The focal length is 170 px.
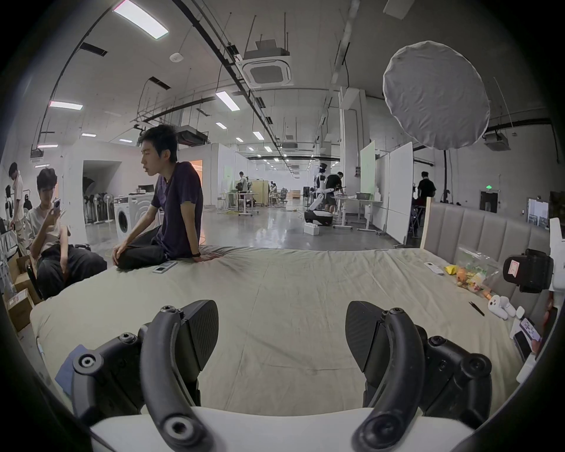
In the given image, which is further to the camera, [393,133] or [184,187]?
[393,133]

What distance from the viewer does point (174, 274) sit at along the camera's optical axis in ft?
2.076

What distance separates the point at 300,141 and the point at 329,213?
15.115 ft

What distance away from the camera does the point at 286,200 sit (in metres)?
6.706

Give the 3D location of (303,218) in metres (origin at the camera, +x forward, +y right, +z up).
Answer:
(4.876, 0.609, 0.239)

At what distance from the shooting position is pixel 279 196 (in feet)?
22.326

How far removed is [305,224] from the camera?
3.390 meters

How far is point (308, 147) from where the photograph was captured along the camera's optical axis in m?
6.882

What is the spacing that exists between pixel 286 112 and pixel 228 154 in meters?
3.149

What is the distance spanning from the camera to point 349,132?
16.566 ft

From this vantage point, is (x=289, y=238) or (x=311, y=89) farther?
(x=311, y=89)

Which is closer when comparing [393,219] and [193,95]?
[393,219]

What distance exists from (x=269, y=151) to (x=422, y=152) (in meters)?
7.641

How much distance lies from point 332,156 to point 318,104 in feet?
7.481

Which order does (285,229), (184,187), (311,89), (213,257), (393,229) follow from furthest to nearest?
(311,89)
(285,229)
(393,229)
(213,257)
(184,187)

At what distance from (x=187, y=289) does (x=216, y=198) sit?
6.634 metres

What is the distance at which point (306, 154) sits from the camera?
22.354ft

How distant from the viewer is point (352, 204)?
16.312 feet

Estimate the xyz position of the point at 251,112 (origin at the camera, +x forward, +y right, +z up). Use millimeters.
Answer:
(5648, -1253, 4589)

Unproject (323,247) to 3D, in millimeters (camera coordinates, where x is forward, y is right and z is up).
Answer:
(2556, 642, -323)

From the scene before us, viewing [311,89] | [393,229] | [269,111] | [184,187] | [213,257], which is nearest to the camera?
[184,187]

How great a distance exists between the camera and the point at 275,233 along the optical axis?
11.015ft

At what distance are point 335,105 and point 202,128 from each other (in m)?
5.551
